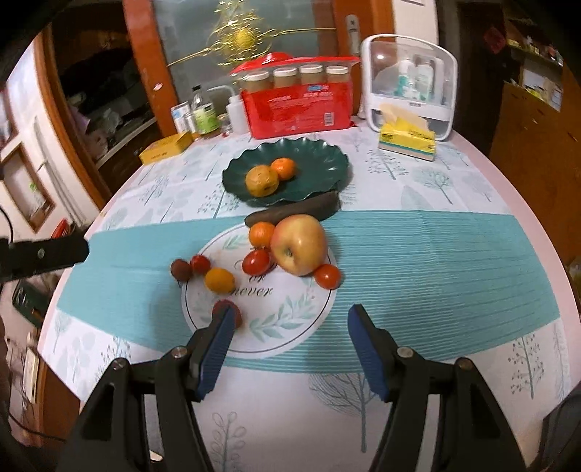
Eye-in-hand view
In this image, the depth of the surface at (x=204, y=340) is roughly 0.082 meters.
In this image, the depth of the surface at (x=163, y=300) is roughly 0.264 meters.
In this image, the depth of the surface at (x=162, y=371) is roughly 0.061 meters.
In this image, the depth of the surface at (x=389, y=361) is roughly 0.069 meters.
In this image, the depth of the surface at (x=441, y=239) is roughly 0.267 meters.
